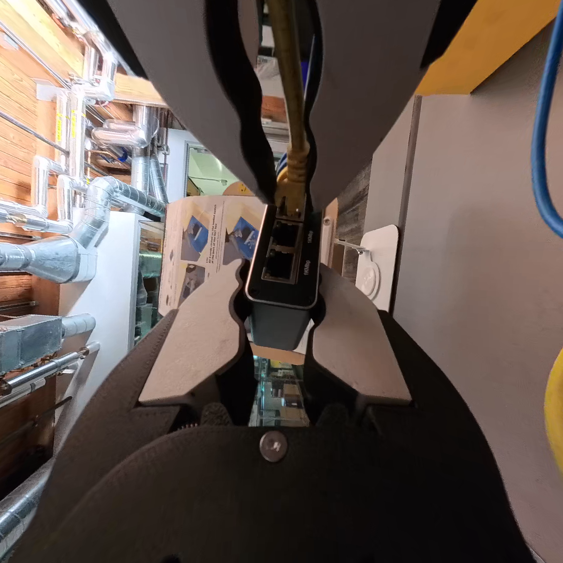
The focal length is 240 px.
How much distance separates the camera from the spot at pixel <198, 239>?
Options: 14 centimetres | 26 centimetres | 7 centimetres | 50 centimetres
50 centimetres
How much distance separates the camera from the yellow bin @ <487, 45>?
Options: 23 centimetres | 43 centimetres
23 centimetres
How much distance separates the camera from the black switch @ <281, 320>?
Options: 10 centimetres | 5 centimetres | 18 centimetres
10 centimetres
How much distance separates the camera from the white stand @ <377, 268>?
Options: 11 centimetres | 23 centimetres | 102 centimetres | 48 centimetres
48 centimetres
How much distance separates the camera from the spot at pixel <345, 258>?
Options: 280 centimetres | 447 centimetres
280 centimetres
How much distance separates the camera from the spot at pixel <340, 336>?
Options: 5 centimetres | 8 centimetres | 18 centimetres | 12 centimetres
8 centimetres
